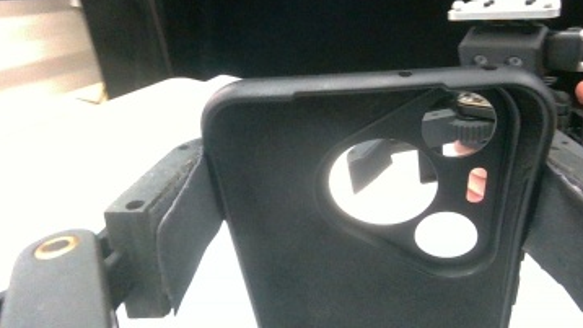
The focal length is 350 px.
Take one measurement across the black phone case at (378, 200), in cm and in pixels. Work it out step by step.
Physical span ≈ 7.2 cm
Endpoints: (221, 206), (532, 195)
Apparent span = sqrt((532 - 221)^2 + (206 - 195)^2) = 311 px
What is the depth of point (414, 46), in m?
1.229
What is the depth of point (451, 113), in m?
0.218
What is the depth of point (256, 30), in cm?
142.9
